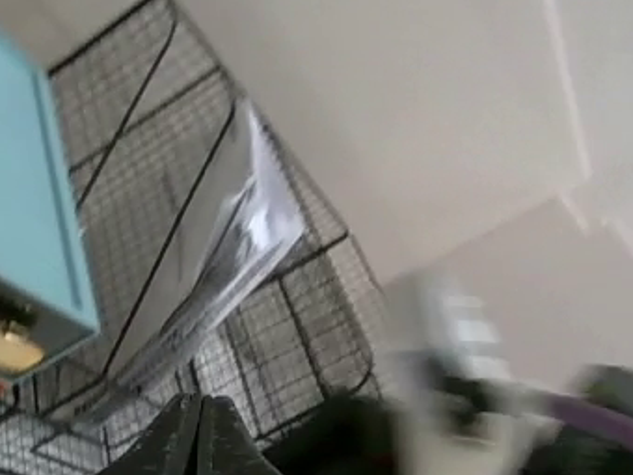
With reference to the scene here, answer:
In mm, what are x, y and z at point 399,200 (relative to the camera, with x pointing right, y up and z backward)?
(105, 46, -979)

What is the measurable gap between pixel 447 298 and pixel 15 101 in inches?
13.68

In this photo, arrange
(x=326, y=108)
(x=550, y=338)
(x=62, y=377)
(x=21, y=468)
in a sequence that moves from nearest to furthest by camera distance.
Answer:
(x=21, y=468) → (x=62, y=377) → (x=326, y=108) → (x=550, y=338)

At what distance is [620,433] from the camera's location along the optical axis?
246 mm

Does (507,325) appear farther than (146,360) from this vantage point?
Yes

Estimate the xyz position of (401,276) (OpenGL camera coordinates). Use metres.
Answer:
(0.123, -0.060, -1.104)

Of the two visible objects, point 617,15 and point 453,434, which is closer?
point 453,434

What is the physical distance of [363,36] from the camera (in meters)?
0.779

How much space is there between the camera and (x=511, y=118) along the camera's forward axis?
0.943m

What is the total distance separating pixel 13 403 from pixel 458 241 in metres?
0.726

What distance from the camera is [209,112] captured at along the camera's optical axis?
0.637 m

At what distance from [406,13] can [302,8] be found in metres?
0.114

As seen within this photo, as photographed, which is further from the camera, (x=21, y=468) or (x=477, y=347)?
(x=21, y=468)

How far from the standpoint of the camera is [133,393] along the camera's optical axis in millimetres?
552

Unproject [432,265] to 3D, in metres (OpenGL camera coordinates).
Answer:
(0.168, -0.044, -1.101)

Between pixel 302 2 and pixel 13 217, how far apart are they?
16.65 inches

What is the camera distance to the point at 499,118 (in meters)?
0.936

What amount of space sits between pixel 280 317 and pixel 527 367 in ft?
1.084

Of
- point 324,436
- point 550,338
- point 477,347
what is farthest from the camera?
point 550,338

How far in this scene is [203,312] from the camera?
52.5cm

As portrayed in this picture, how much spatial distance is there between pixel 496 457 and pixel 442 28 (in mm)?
630

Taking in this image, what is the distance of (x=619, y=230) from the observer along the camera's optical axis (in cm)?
105.4

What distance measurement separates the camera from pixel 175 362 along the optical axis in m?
0.552
